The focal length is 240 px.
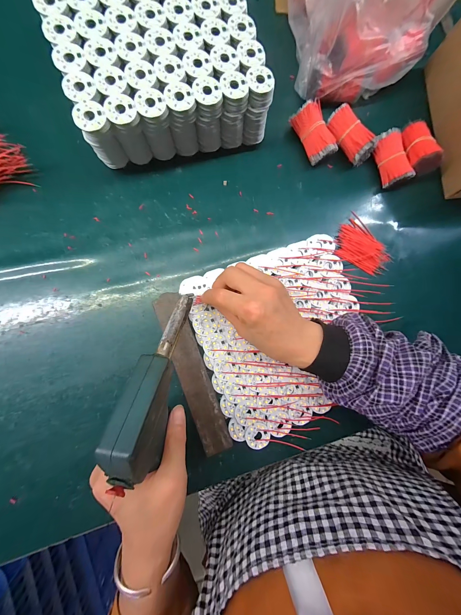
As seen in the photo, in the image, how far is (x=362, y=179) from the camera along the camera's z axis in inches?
13.89

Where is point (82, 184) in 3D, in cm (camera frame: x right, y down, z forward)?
(-19.1, -15.9, 30.8)

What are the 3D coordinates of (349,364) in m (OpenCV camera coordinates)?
(0.125, 0.060, 0.250)

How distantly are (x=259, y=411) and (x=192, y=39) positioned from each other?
1.405ft

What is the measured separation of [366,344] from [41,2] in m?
0.476

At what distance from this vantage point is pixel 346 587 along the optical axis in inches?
6.63

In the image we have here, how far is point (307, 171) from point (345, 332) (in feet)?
0.787

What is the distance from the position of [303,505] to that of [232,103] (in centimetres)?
42.0

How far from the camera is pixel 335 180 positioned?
350mm

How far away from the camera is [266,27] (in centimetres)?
35.7

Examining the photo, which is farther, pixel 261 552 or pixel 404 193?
pixel 404 193

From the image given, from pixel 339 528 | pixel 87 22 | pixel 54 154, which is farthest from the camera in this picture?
pixel 54 154

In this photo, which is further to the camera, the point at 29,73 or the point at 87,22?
the point at 29,73

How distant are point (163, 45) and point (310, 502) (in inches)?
19.05

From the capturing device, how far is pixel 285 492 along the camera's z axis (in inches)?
9.89

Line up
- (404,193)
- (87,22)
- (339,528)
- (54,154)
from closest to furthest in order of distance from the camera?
(339,528)
(87,22)
(54,154)
(404,193)

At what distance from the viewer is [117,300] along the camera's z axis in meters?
0.303

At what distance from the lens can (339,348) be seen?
259mm

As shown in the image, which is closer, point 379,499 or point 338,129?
point 379,499

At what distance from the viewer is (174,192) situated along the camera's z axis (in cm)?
32.1

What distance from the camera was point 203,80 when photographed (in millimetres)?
254

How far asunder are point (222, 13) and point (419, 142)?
11.45 inches

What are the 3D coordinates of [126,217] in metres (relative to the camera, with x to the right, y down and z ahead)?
(-0.137, -0.118, 0.312)
